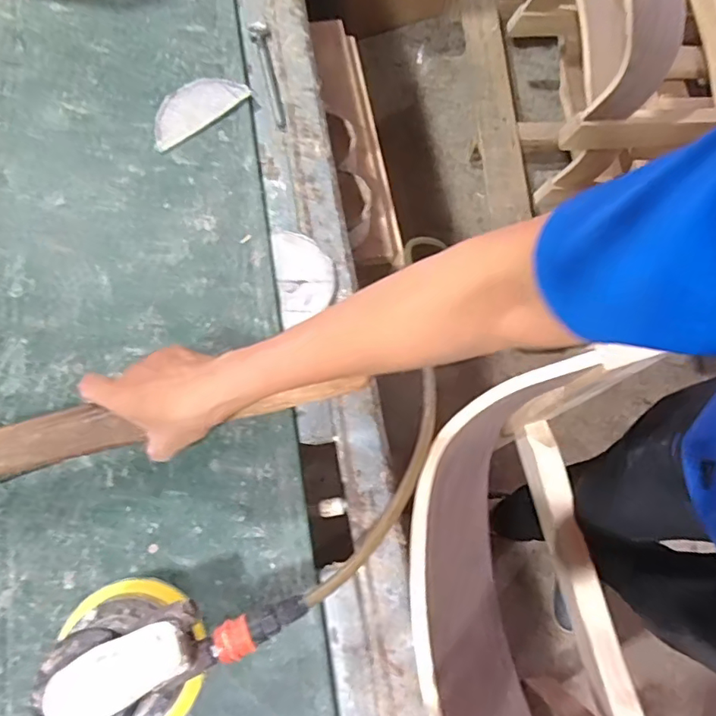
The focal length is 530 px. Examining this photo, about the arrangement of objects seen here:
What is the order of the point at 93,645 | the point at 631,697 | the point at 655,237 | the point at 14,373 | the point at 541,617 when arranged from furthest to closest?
the point at 541,617
the point at 631,697
the point at 14,373
the point at 93,645
the point at 655,237

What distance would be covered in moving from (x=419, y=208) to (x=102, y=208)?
866mm

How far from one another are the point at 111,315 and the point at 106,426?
0.137 meters

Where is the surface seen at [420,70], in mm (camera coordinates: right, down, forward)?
(165, -757, 1382)

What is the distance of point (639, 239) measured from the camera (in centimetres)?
21.1

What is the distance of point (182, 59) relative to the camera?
590 mm

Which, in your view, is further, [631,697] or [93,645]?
[631,697]

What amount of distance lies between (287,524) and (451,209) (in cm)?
104.1

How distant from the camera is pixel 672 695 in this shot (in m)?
1.030

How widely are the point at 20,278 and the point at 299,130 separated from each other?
12.68 inches

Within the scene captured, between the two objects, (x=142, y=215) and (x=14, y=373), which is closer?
(x=14, y=373)

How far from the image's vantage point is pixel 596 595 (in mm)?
683

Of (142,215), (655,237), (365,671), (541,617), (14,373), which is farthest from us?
(541,617)

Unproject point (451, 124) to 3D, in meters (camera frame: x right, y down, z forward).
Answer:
(0.245, -0.610, 1.374)

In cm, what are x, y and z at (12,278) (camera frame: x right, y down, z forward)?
(-33.6, -7.7, 51.2)

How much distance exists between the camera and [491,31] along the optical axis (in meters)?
1.294

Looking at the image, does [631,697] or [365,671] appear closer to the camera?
[365,671]

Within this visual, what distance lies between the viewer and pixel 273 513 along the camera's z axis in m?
0.456

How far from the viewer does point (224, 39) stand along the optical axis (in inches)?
23.48

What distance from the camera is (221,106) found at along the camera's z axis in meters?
0.571

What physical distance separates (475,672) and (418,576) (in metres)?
0.115

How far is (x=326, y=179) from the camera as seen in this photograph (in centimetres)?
56.1

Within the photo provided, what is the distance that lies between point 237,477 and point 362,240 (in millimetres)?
336
